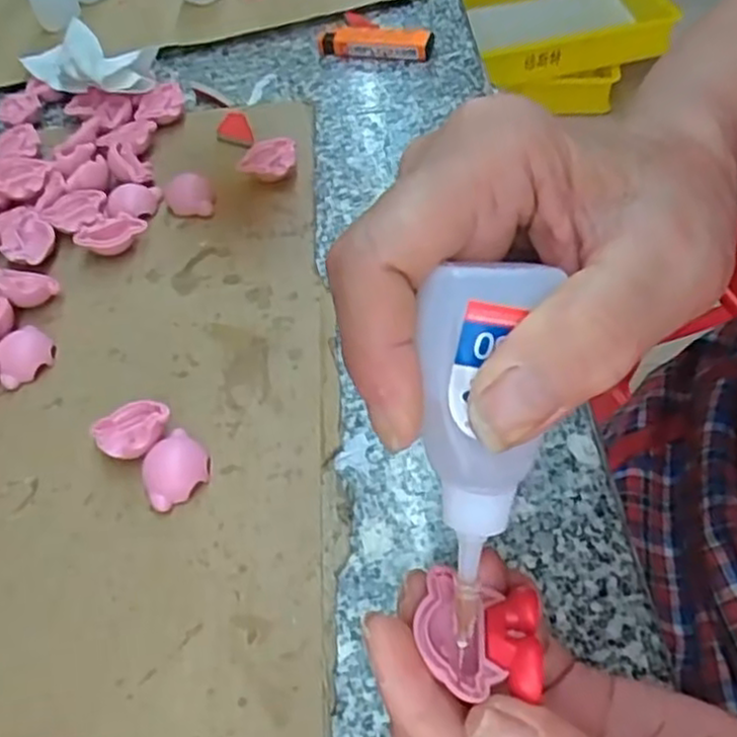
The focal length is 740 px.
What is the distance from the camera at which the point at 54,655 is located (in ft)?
0.91

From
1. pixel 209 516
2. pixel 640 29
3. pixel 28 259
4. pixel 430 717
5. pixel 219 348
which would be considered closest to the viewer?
pixel 430 717

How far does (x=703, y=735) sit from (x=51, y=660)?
220 millimetres

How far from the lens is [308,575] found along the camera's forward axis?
0.29 m

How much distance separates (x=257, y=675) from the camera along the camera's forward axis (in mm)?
267

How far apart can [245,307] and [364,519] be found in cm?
13.3

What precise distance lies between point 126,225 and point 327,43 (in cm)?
21.8

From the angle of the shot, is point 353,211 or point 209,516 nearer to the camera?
point 209,516

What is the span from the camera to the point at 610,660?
263mm

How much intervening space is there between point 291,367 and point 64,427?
10.8cm

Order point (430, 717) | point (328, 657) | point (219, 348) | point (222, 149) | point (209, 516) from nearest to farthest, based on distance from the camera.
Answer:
point (430, 717) → point (328, 657) → point (209, 516) → point (219, 348) → point (222, 149)

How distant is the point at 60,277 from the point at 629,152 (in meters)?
0.33

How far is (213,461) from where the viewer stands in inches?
12.64

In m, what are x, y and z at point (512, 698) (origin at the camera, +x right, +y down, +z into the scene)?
(0.037, 0.084, 0.194)

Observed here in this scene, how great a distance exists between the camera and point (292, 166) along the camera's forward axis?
1.403ft

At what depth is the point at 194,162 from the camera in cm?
45.1

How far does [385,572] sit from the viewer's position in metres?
0.29

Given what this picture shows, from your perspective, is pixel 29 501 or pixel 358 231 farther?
pixel 29 501

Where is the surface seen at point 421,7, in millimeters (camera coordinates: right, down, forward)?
(40, -274, 554)

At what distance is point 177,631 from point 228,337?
0.469ft

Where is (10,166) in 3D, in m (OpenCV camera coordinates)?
(-0.213, -0.120, 0.432)

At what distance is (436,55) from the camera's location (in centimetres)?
51.1

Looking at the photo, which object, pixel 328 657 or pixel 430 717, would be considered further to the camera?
pixel 328 657
